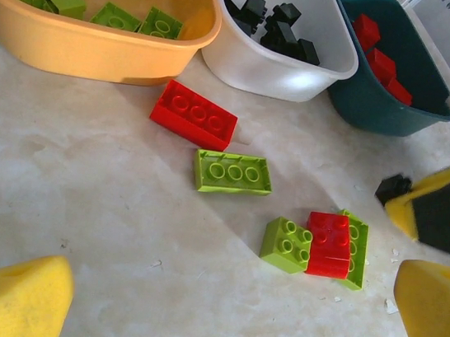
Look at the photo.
Query: Is the green brick at (x=234, y=172) at a distance of at most 100 mm from the gripper's fingertips, in a straight line?
Result: nope
Query: Given the location of the red brick at (x=193, y=114), what camera-frame translation (left/right, up/down, forward/back) would bring the green brick at (x=234, y=172) to it?
Result: left by 33 mm / up by 46 mm / back by 6 mm
